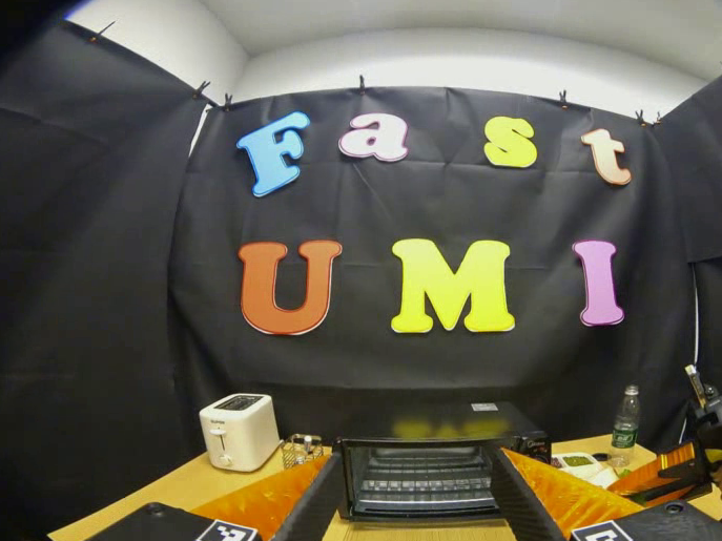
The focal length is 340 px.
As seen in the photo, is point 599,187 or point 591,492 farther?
point 599,187

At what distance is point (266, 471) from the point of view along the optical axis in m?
0.552

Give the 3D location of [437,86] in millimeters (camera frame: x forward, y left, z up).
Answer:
(1044, -237, 781)

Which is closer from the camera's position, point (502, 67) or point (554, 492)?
point (554, 492)

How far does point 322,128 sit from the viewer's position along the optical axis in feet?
3.327

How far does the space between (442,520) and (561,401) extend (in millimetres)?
540

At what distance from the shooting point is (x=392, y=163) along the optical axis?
95.0 cm

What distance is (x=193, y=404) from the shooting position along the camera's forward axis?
0.844m

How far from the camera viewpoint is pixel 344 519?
383mm

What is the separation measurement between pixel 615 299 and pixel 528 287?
0.274m

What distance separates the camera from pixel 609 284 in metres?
0.741

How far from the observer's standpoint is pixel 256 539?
0.058m

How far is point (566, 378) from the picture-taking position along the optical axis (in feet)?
2.324

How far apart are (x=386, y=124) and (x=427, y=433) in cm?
98.8

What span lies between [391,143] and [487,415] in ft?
2.913

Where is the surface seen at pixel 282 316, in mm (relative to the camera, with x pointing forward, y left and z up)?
(861, 210, -132)

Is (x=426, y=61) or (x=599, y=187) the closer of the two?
(x=599, y=187)
